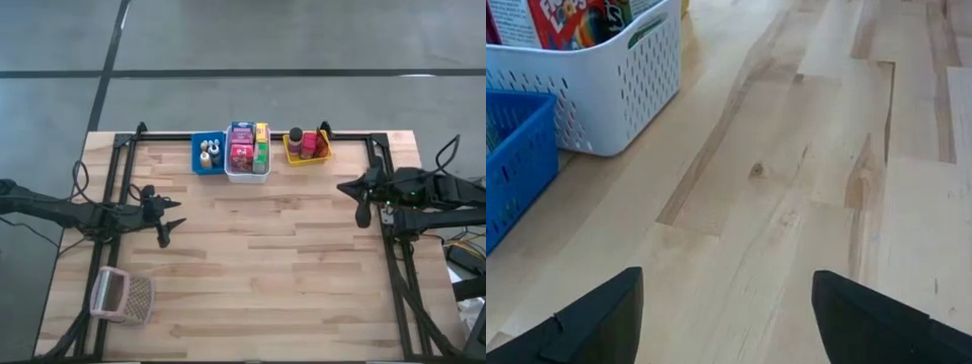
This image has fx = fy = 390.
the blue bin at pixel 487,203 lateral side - left
